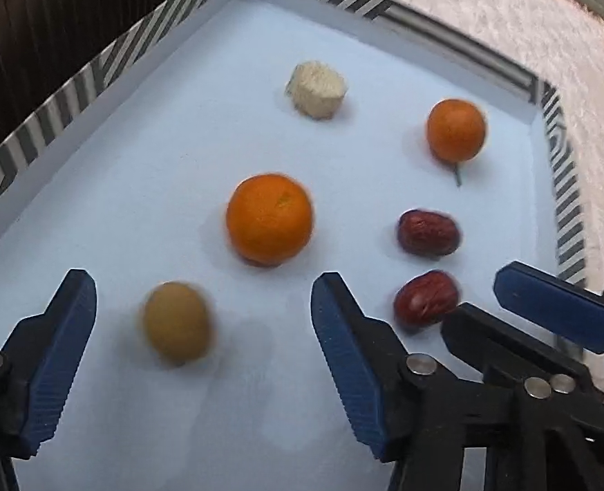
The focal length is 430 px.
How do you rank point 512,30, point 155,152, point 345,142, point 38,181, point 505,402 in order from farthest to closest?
point 512,30
point 345,142
point 155,152
point 38,181
point 505,402

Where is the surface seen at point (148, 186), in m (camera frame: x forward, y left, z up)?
(0.161, 0.061, 0.023)

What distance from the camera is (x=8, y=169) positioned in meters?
0.119

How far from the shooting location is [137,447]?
11.7cm

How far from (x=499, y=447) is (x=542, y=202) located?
0.579 ft

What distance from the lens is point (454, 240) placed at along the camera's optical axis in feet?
0.561

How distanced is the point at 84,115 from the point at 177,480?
14.3 centimetres

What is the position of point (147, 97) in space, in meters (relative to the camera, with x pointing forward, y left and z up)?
(0.182, 0.072, 0.069)

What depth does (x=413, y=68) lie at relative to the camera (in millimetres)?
248

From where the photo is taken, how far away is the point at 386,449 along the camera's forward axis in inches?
2.83

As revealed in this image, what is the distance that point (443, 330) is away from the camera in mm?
136

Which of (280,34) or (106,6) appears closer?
(280,34)

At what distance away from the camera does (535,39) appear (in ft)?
1.154

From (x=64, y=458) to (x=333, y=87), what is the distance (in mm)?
191

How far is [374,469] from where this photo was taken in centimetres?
13.4

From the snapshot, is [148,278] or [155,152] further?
[155,152]

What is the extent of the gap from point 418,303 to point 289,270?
0.165ft

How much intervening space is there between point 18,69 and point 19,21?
44mm

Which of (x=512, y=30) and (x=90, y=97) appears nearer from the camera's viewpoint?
(x=90, y=97)

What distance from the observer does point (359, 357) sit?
0.090 metres

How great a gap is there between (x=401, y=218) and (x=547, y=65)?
288 millimetres

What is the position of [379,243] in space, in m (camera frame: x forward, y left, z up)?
(0.177, -0.033, 0.000)

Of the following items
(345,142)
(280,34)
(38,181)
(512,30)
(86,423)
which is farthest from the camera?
(512,30)
